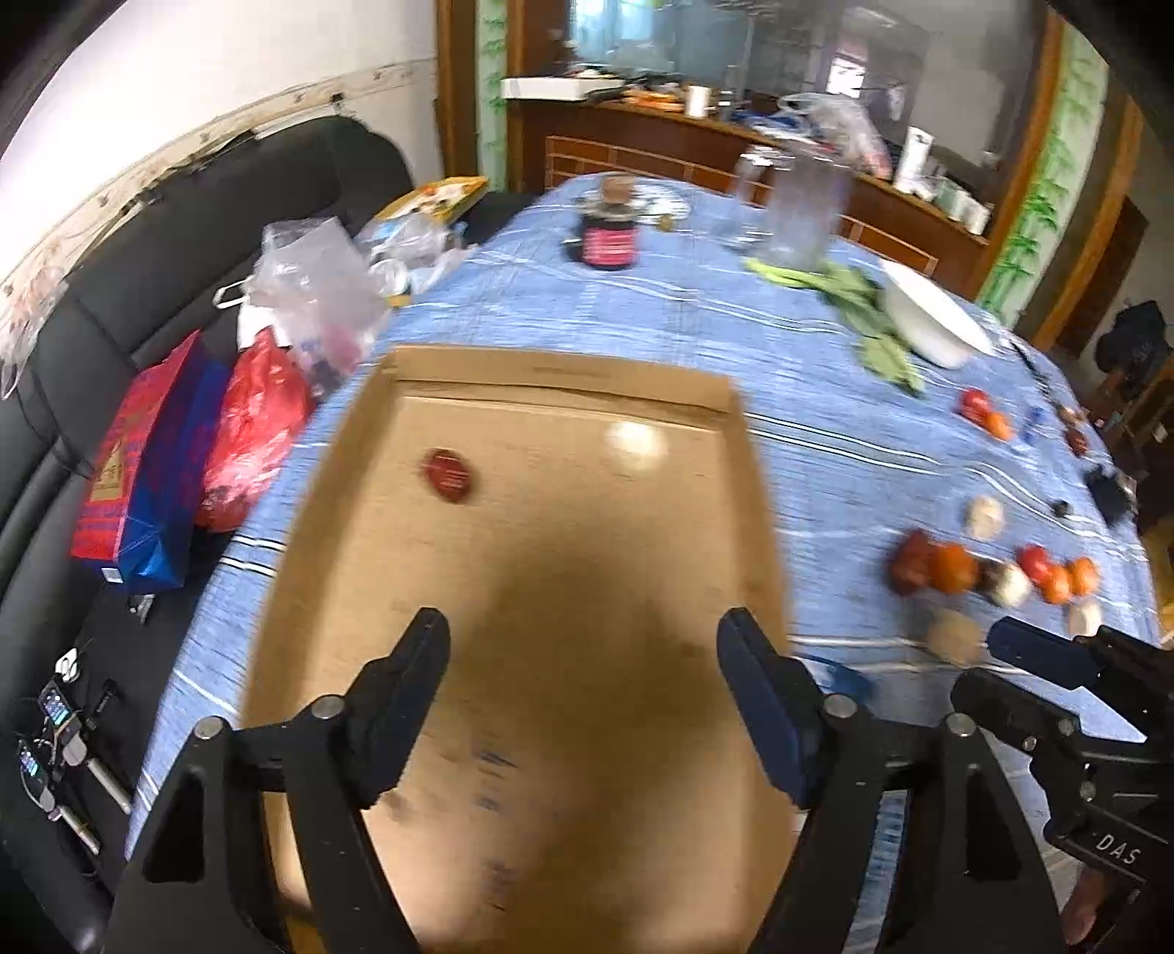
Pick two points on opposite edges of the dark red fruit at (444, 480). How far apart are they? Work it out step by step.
True size ~ 2.2 cm
Endpoints: (435, 494), (462, 457)
Size in pixels = sqrt((462 - 435)**2 + (494 - 457)**2) = 46 px
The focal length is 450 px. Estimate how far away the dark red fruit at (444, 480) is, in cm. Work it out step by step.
Depth = focal length * true size / size in pixels = 450 * 2.2 / 46 = 21.5 cm
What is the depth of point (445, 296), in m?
0.321
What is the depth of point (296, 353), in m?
0.568
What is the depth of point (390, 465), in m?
0.228
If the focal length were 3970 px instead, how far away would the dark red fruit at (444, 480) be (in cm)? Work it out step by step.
Depth = focal length * true size / size in pixels = 3970 * 2.2 / 46 = 189.9 cm
